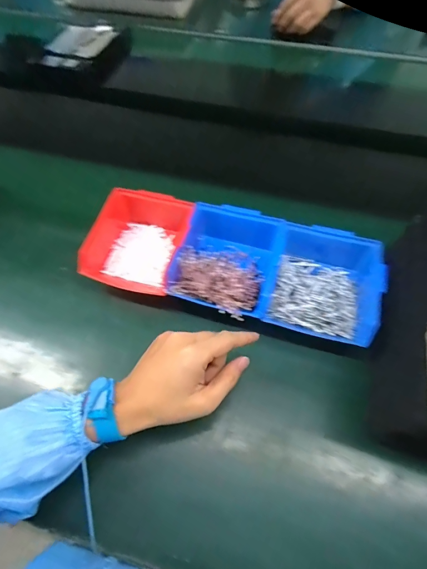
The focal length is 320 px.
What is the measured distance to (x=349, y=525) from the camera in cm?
31.8

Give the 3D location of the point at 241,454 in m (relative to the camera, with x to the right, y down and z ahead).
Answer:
(0.029, 0.184, 0.342)

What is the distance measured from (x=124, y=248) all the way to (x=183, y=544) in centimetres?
35.8

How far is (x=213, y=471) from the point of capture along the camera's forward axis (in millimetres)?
335

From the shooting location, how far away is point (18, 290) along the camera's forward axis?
44.4 centimetres

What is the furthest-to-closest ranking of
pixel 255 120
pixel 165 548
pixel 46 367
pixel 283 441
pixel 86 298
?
pixel 255 120 → pixel 86 298 → pixel 46 367 → pixel 283 441 → pixel 165 548

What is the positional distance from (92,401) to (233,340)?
0.142m

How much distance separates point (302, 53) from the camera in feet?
3.115

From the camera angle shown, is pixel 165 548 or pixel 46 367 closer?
pixel 165 548

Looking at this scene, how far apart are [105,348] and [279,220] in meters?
0.285

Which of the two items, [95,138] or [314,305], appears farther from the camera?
[95,138]

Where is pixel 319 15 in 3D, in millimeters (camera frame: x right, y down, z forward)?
(251, -638, 810)

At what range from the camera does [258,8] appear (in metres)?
0.907

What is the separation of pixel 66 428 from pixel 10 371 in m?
0.165

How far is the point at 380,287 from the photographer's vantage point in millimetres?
386

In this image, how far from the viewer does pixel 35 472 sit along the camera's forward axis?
0.840 ft

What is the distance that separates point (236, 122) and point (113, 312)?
574 mm

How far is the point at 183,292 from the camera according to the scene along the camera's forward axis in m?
0.405

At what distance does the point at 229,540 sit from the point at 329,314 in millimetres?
267

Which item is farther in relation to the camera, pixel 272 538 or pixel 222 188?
pixel 222 188

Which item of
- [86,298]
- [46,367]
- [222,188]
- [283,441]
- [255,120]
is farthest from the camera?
[222,188]

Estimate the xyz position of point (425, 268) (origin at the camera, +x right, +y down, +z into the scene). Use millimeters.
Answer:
(223, -16, 354)

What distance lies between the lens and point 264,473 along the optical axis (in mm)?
334
